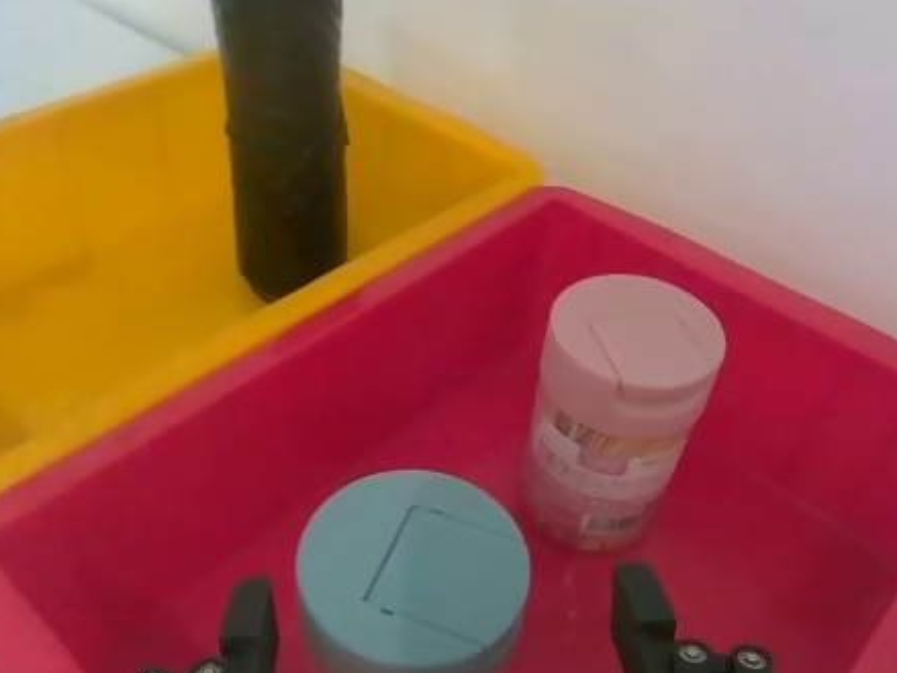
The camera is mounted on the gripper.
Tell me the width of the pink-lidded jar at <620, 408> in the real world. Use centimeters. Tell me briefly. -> The pink-lidded jar at <620, 408> is roughly 4.5 centimeters across.
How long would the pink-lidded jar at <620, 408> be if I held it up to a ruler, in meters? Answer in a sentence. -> At its longest, the pink-lidded jar at <620, 408> measures roughly 0.085 meters.
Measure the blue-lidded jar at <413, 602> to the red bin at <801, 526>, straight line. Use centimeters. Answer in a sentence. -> The actual distance between the blue-lidded jar at <413, 602> and the red bin at <801, 526> is close to 17.4 centimeters.
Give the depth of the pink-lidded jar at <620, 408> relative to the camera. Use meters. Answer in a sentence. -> Seen from the camera, the pink-lidded jar at <620, 408> lies at a depth of 0.213 meters.
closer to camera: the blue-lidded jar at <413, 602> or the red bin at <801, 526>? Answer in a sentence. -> Checking the blue-lidded jar at <413, 602> against the red bin at <801, 526>, the one with less depth is the blue-lidded jar.
